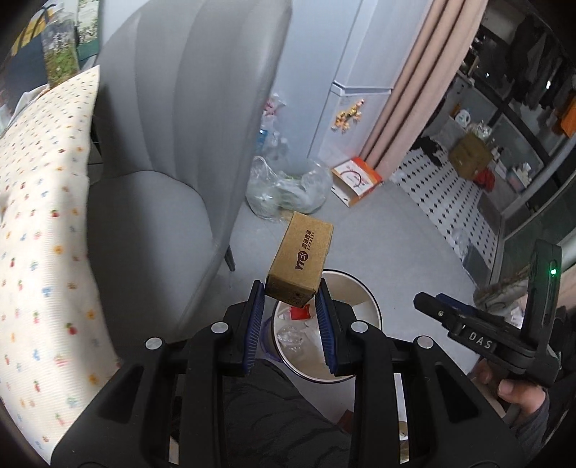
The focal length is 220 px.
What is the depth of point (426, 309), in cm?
16.9
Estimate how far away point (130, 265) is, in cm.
35.1
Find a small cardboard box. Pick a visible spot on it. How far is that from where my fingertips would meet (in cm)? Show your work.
Where the fingertips would meet: at (287, 288), depth ≈ 13.1 cm
Small cardboard box: at (292, 282), depth ≈ 10.6 cm
Ahead = object depth - fingertip depth = 10.6 - 13.1 = -2.5 cm
Right of the fingertips ≈ 0.3 cm
Down from the fingertips ≈ -1.0 cm
Distance = sqrt(ahead^2 + right^2 + down^2) = sqrt((-2.5)^2 + 0.3^2 + (-1.0)^2) = 2.7 cm
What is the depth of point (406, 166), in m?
1.497
